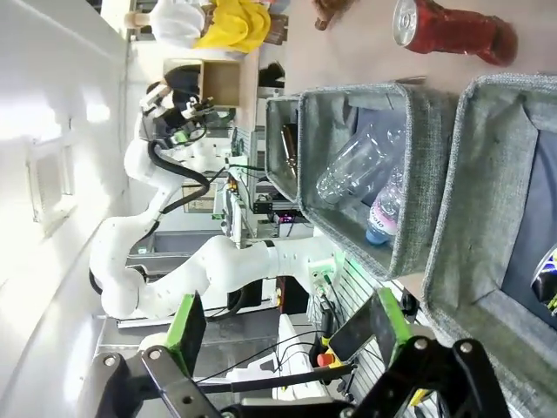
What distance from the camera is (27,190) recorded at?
2026 millimetres

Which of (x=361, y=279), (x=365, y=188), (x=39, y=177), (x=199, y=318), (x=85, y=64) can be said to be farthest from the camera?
(x=85, y=64)

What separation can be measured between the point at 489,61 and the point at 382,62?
0.230m

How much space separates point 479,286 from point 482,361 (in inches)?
9.27

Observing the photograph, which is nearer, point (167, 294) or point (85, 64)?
point (167, 294)

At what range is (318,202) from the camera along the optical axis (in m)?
0.578

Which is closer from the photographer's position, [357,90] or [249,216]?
[357,90]

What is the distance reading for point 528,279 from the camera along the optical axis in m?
0.223

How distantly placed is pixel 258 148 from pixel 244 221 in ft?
1.967

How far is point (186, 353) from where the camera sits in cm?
11.3

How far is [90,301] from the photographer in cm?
310.7

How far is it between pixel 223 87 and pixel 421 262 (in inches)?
95.65

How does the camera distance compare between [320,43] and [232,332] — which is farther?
[232,332]

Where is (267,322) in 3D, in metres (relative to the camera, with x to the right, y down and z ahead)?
(-0.138, 1.306, 3.667)

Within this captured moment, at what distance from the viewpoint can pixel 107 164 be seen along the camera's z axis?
396.9cm

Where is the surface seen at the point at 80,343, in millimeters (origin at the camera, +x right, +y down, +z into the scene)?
(-2102, 1364, 2678)

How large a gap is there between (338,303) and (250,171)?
1564mm

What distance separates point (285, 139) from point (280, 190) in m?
0.142

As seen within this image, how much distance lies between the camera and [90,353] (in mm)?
2846

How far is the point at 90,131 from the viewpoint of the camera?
3330 millimetres

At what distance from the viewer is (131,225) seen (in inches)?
32.46

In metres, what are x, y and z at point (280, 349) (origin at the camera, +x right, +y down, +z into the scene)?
(0.006, 0.500, 1.096)

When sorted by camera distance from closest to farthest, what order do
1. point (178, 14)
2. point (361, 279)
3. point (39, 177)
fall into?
point (361, 279)
point (178, 14)
point (39, 177)
